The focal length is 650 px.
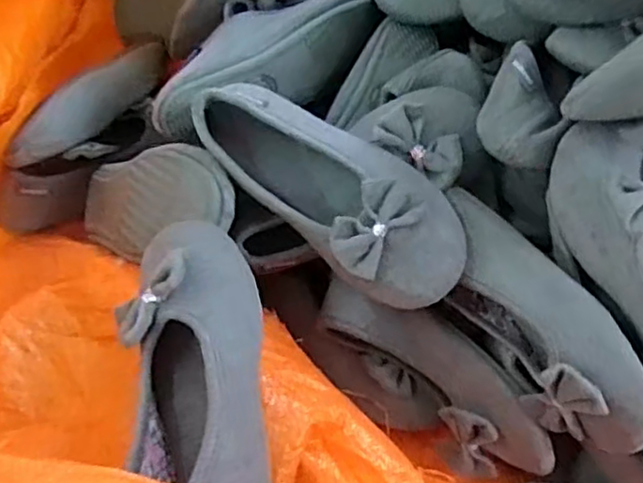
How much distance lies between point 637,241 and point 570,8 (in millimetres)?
196

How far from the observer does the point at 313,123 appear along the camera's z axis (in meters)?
0.503

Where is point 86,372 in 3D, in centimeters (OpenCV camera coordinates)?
(-18.0, 10.1, 52.2)

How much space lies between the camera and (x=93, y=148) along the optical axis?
64.1 centimetres

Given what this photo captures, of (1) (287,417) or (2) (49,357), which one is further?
(2) (49,357)

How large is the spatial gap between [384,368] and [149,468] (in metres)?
0.216

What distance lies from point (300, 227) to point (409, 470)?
202mm

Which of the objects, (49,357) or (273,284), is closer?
(49,357)

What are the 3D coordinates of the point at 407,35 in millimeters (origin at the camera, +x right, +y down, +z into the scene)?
(79, -186, 589)

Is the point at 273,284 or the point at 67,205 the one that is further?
the point at 67,205

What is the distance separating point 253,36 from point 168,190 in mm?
154

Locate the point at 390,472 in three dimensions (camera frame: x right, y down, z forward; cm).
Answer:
(5.1, 17.1, 48.2)

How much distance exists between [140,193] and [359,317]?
0.661 feet

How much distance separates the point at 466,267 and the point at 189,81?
274 millimetres

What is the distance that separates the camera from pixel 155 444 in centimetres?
43.1

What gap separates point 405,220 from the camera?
1.518 ft

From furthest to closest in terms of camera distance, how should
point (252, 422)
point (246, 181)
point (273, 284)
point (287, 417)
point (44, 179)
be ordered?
point (44, 179) → point (273, 284) → point (246, 181) → point (287, 417) → point (252, 422)

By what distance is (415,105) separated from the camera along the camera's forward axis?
0.506 m

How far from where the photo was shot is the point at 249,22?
1.876 ft

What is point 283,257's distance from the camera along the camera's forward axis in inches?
21.70

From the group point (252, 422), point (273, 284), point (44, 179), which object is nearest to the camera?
point (252, 422)

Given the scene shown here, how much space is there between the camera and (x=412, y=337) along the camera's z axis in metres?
0.527

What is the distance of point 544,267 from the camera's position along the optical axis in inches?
18.04
